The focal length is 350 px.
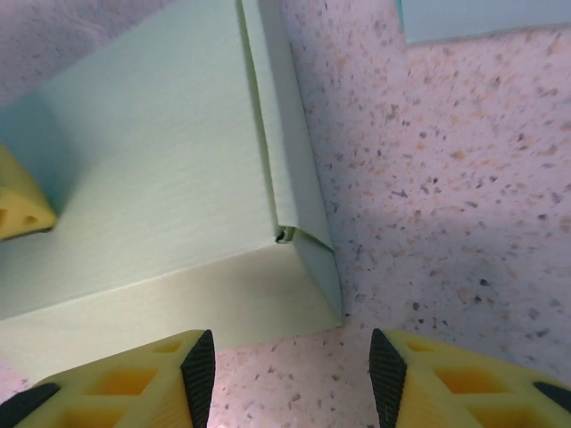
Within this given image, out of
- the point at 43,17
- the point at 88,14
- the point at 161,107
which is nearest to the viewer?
the point at 161,107

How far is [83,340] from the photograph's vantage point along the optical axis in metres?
0.134

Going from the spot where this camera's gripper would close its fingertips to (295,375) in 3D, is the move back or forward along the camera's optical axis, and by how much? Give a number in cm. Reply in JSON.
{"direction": "forward", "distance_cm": 2.7}

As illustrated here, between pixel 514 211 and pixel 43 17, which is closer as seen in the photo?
pixel 514 211

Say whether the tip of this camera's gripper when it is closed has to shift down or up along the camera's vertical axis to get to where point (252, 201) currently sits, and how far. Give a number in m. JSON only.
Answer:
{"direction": "up", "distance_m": 0.039}

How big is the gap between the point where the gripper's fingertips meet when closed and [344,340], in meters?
0.031

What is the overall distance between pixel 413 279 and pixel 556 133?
0.205ft

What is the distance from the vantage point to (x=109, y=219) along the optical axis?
11.7 cm

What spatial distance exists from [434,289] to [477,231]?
0.023 m

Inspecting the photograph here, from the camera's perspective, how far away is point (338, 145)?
0.135 m

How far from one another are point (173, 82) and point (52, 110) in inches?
2.79

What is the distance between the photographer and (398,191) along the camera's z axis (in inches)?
4.78

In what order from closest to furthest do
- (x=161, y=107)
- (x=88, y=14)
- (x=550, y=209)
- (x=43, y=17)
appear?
(x=550, y=209)
(x=161, y=107)
(x=88, y=14)
(x=43, y=17)

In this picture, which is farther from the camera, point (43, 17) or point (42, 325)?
point (43, 17)

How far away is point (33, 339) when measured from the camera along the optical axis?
0.137m

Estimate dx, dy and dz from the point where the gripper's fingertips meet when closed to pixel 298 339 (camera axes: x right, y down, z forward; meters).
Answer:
(0.003, 0.008, 0.030)

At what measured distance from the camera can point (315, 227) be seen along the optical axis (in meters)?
0.107

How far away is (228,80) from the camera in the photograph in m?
0.111

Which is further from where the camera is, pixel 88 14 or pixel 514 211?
pixel 88 14

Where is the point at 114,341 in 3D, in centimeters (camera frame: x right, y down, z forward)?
(-6.6, 4.8, 13.4)

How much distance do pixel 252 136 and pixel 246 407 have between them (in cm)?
9.5

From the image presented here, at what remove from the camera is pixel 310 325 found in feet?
0.384

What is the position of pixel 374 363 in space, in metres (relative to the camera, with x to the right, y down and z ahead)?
(0.023, 0.038, 0.090)

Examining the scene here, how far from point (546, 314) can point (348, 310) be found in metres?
0.056

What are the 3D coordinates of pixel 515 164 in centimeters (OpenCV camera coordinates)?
(7.2, -1.7, 10.9)

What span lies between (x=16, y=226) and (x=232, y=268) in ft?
0.265

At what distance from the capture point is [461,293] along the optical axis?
0.106 m
